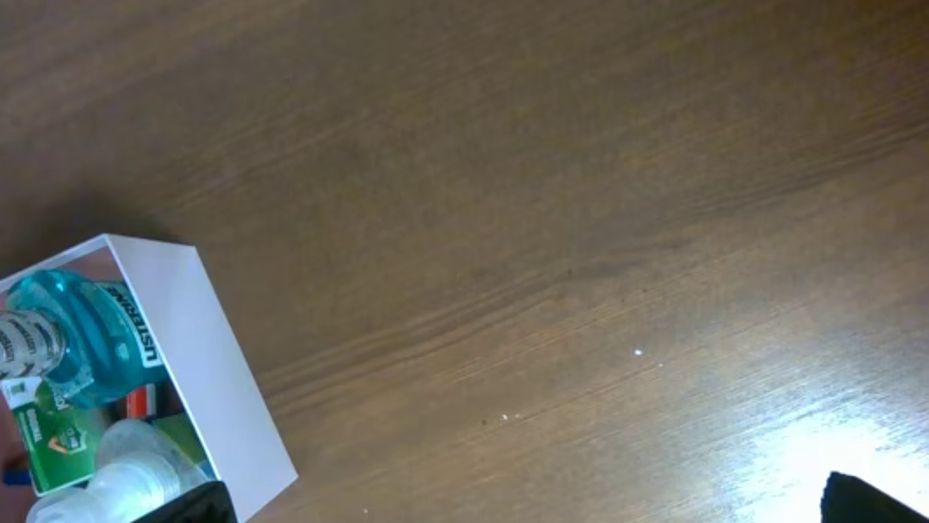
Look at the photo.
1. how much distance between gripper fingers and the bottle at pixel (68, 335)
29.4 cm
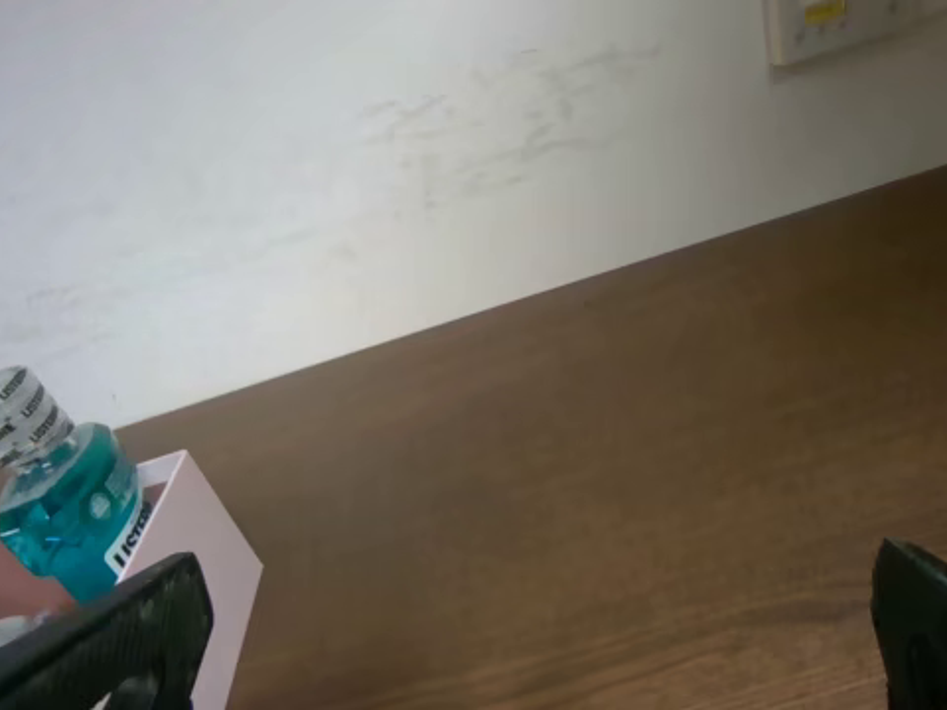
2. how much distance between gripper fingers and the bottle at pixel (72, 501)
25.1 cm
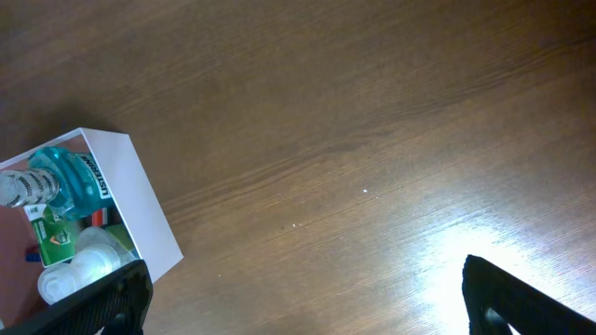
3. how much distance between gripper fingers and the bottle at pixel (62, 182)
29.3 cm
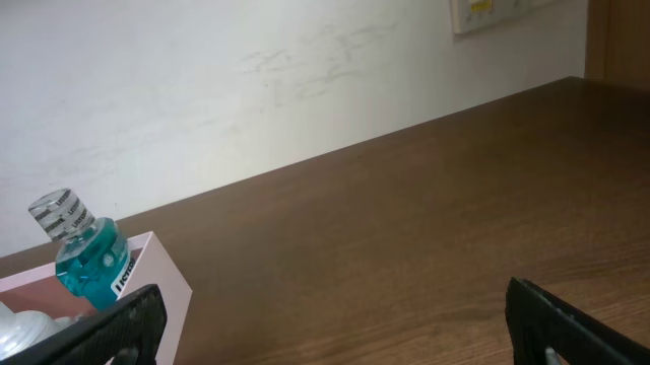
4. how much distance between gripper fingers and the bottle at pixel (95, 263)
25.0 cm
